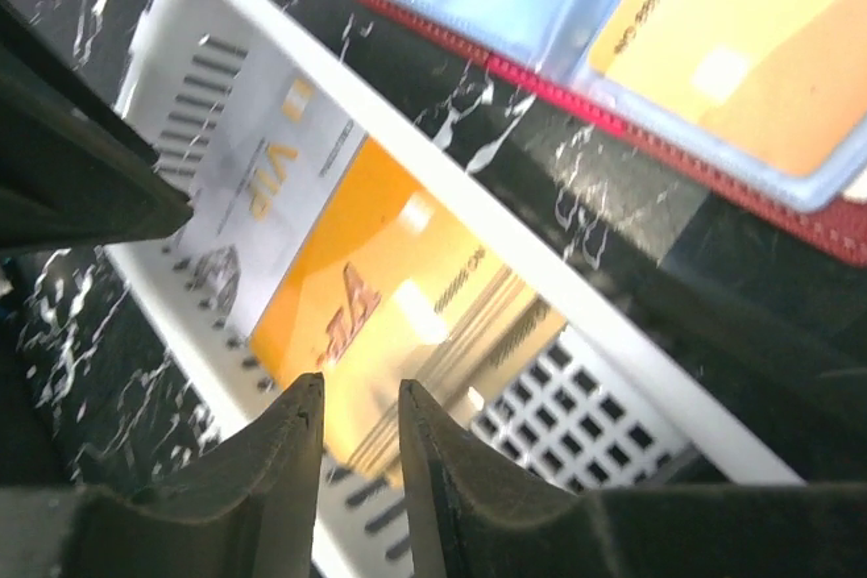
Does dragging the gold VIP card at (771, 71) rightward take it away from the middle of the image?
Yes.
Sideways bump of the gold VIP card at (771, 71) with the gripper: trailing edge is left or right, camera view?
Left.
